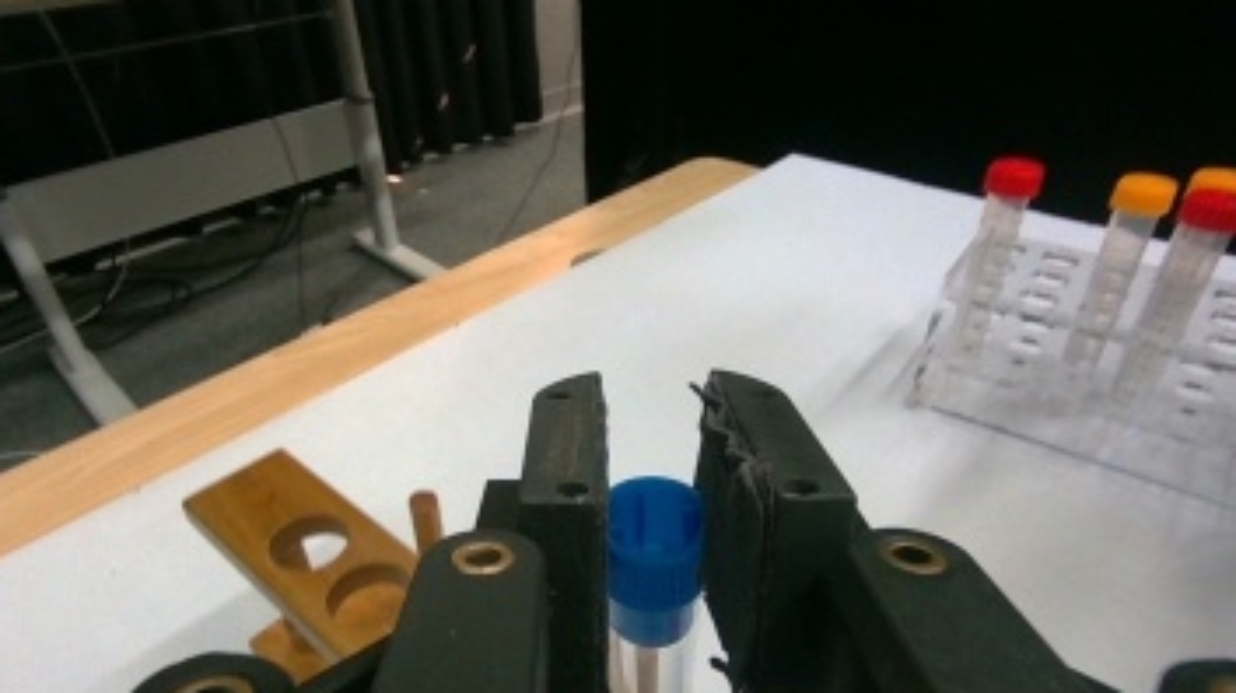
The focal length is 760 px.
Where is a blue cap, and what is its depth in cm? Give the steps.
Pixel: (656, 505)
Edges: (654, 477), (654, 645)
Span in the image = 645 - 477 = 168 px
Physical span ≈ 2.2 cm
Distance from the camera = focal length · physical span / span in the image = 760 · 2.2 / 168 = 10.0 cm
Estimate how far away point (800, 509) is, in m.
0.07
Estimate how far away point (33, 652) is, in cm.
29.2
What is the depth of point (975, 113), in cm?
106.2
